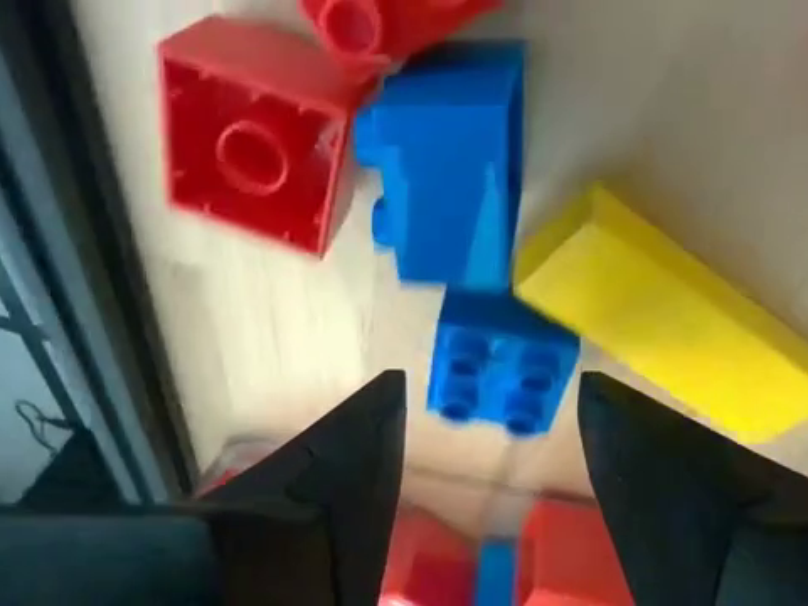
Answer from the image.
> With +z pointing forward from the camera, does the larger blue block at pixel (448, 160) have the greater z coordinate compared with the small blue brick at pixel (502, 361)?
no
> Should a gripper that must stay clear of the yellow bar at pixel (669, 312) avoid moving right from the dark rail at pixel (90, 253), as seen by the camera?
yes
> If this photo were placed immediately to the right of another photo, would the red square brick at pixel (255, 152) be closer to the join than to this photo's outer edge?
yes
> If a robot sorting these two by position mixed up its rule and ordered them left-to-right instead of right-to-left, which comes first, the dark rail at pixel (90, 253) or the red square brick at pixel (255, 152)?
the dark rail
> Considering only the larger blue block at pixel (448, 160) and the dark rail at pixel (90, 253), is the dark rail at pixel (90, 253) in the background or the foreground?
the background
